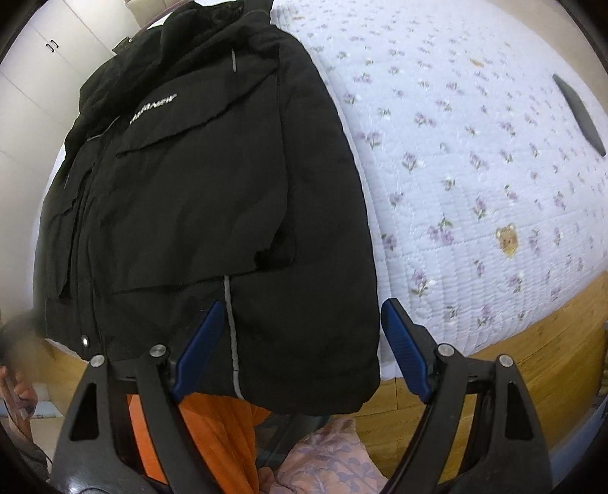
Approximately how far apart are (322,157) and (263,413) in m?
0.32

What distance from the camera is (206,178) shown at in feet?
0.46

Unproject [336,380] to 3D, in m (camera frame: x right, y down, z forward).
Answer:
(0.019, 0.069, 0.105)

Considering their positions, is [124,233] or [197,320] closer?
[197,320]

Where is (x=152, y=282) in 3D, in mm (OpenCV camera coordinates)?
(-98, 23, 131)

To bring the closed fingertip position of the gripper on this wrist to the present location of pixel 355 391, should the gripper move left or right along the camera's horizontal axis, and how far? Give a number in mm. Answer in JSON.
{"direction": "right", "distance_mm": 28}

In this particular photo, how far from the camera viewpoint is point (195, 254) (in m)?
0.13

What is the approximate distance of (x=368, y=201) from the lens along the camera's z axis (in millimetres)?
131

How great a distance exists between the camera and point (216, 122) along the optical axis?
15.4 cm

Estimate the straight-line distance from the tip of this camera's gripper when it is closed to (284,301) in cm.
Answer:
2.0

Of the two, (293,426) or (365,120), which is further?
(293,426)

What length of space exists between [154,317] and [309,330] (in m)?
0.10

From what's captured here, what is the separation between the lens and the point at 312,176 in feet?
0.41

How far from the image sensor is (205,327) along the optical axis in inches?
3.65

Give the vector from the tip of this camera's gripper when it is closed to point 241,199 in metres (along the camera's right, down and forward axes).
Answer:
(-0.035, -0.065, 0.002)

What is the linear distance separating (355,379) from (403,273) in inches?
2.49

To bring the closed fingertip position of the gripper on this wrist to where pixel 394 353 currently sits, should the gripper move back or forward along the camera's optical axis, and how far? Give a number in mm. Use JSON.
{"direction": "back", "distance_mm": 36}

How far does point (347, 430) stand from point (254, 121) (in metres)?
0.47

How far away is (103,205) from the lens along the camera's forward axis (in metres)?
0.15

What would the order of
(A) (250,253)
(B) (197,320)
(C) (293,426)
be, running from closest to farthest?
(B) (197,320), (A) (250,253), (C) (293,426)

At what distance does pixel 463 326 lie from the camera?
0.11 meters

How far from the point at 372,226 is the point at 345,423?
0.41 meters

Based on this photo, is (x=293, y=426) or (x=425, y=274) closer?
(x=425, y=274)

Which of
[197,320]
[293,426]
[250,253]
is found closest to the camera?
[197,320]

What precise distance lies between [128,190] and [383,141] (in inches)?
8.04

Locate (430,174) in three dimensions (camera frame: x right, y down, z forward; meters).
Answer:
(0.083, -0.046, 0.126)

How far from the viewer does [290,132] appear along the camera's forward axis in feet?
0.44
